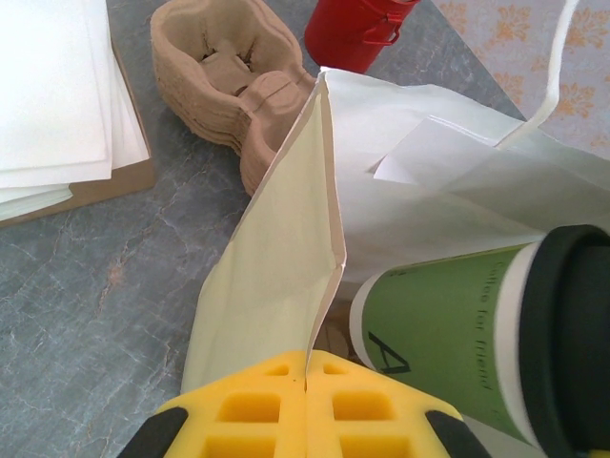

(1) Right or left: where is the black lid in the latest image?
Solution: right
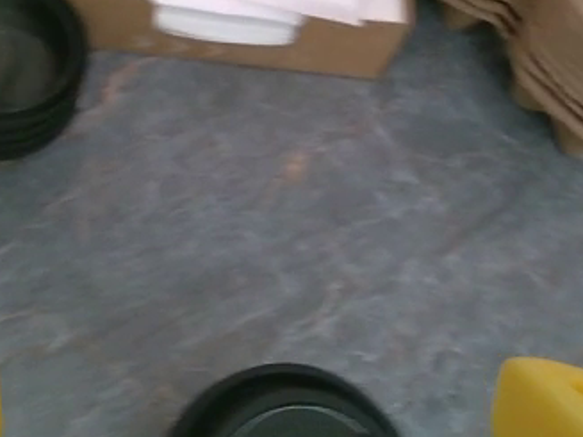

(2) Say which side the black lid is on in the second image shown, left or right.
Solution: left
